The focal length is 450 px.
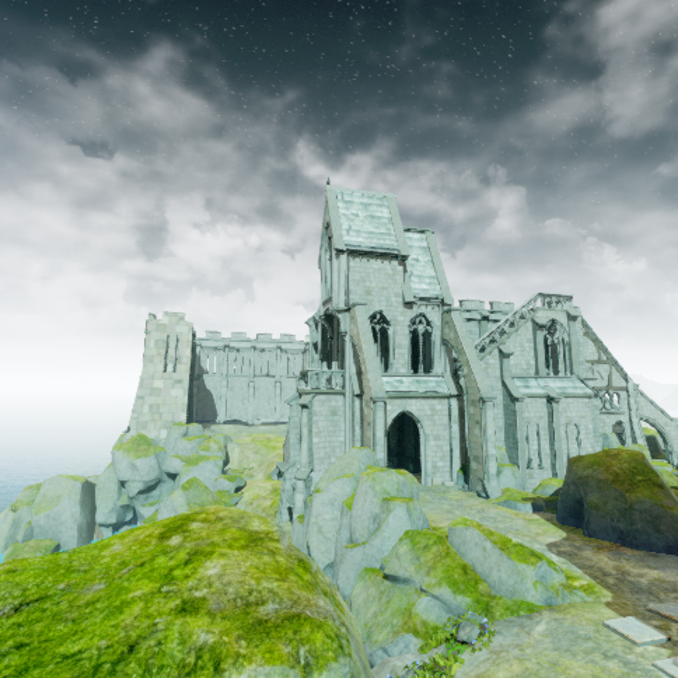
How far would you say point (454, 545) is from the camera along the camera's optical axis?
1638cm

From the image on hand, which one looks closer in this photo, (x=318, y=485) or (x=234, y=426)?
(x=318, y=485)

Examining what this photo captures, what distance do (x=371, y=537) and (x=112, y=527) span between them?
35.1 metres

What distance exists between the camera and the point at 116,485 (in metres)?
44.6

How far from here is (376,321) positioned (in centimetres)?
3113

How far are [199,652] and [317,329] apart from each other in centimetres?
3850

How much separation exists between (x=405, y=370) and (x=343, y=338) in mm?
4897

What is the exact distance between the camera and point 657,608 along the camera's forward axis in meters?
13.0

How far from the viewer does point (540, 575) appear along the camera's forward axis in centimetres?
1422

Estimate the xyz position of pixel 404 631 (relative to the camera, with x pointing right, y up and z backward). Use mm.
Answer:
(2058, -9179, -14799)

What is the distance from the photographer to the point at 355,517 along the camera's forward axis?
20.3m

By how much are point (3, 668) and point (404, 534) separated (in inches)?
684

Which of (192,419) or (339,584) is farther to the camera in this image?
(192,419)

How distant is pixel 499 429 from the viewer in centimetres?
3337

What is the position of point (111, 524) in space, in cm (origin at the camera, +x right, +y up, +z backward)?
(-2124, -1733, -4348)

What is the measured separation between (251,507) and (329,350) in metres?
12.8

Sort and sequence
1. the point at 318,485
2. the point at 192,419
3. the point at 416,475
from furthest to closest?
the point at 192,419 → the point at 416,475 → the point at 318,485

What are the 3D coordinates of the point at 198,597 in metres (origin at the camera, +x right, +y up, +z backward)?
(-0.66, -1.20, -2.19)

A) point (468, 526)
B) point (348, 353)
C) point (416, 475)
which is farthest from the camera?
point (416, 475)

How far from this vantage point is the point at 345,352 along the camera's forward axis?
3040cm

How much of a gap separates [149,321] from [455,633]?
4465 centimetres

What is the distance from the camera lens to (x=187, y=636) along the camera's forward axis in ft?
6.59

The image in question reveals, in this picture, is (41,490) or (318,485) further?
(41,490)
